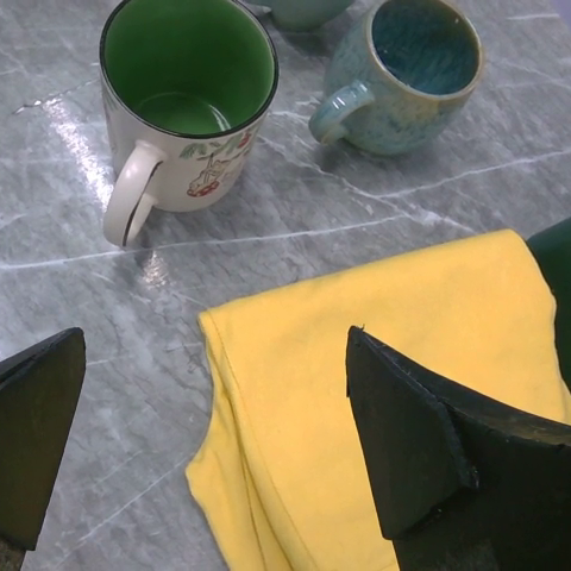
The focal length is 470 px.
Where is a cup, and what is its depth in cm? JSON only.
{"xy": [406, 68], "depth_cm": 39.6}
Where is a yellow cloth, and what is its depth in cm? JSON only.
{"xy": [276, 475], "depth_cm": 29.5}
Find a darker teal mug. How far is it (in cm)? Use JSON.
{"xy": [568, 249], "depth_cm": 34.1}
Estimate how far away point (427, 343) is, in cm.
33.5
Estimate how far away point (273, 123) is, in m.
0.387
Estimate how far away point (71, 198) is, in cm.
34.2
